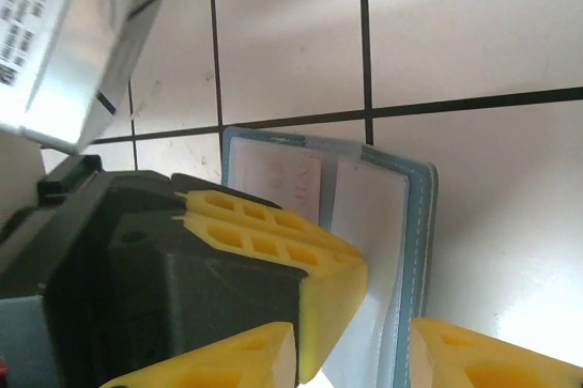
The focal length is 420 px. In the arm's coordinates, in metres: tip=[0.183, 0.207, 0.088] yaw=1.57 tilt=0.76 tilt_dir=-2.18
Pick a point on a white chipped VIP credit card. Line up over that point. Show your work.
White chipped VIP credit card: pixel (281, 174)
Where the gripper would land: (481, 269)
Gap right in the image ~ -0.086 m
Gap up in the image ~ 0.036 m
Image right, in the arm's axes = (cos(yaw), sin(yaw)) = (cos(1.57), sin(1.57)) = (0.001, 1.000)
Image up, in the arm's axes = (-sin(yaw), cos(yaw)) = (-1.000, 0.001)
Move = gap right * image right + gap up * image up = -0.086 * (0.001, 1.000) + 0.036 * (-1.000, 0.001) = (-0.036, -0.086) m
Target = tip + move = (0.183, 0.207) + (-0.036, -0.086) = (0.147, 0.121) m
Distance to move = sqrt((-0.036)**2 + (-0.086)**2) = 0.093 m
Already lined up (within 0.02 m)? 0.093 >= 0.02, so no
